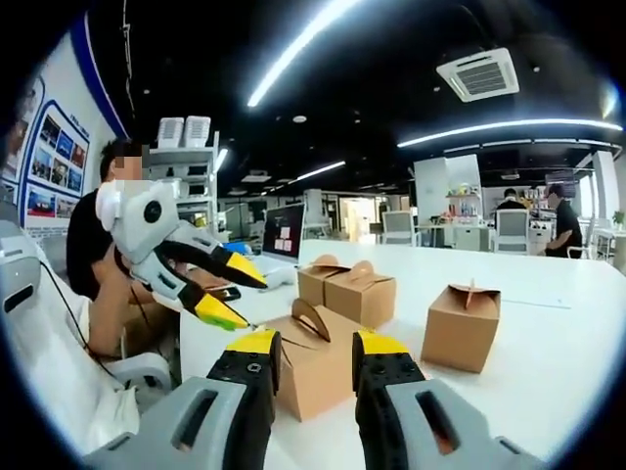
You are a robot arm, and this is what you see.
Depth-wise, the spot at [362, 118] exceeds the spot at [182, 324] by 277 cm.
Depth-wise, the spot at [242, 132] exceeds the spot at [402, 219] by 69 cm.
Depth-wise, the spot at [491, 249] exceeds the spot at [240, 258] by 235 cm.
